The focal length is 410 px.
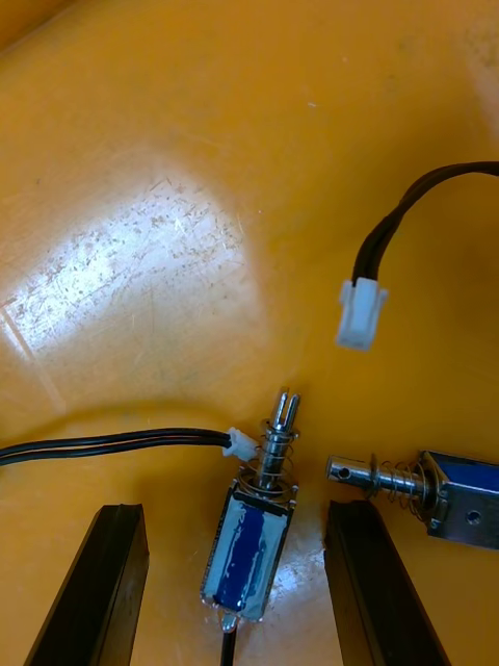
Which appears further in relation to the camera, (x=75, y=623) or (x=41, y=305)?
(x=41, y=305)

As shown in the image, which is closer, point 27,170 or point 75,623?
point 75,623

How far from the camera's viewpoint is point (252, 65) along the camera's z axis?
0.09 meters

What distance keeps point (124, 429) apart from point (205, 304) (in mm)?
39

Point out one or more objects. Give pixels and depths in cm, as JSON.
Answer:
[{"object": "yellow bin", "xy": [157, 156], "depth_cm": 9.6}]

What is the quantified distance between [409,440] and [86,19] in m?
0.13

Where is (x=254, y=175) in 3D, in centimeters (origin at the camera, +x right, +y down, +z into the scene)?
(0.3, -3.4, 9.5)

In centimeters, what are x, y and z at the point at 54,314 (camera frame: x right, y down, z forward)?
(-4.7, -0.2, 10.3)

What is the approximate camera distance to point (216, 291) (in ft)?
0.33

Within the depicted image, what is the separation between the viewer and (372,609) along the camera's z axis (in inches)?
2.76

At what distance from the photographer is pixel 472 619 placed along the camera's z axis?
10.7 centimetres

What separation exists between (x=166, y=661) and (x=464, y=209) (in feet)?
0.47

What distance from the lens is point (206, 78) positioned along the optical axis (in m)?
0.09

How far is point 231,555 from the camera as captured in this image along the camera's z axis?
9.4 cm

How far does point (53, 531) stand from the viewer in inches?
4.43

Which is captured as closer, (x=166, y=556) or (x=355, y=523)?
(x=355, y=523)

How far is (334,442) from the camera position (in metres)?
0.10
